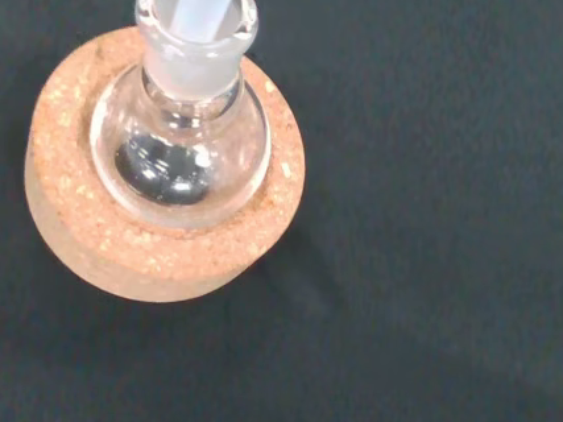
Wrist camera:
the round-bottom flask seen at 181,135 further than 0.35 m from cam
(yes/no)

no

Is the camera closer to the spot at pixel 5,127 than to the spot at pixel 446,53? (yes/no)

yes

How far off is the spot at pixel 67,120 from whoever took this picture? Tell me briefly.

It's roughly 0.223 m from the lens.

What depth does the camera see the spot at pixel 20,104 at? Tell me briefly.

Maybe 0.252 m.

From the camera's point of view, is the spot at pixel 20,285 more than 0.097 m away? (yes/no)

yes

which of the spot at pixel 302,81 and the spot at pixel 237,383 does the camera see from farther away
Tell me briefly.

The spot at pixel 302,81, by depth.

What's the spatial distance between the round-bottom flask seen at 181,135 and the spot at pixel 302,81? Tell me briefly.

Roughly 0.090 m in a straight line.

how far is the spot at pixel 446,53 from the spot at pixel 5,127 in real life
Tell me briefly.

Best guess: 0.169 m.

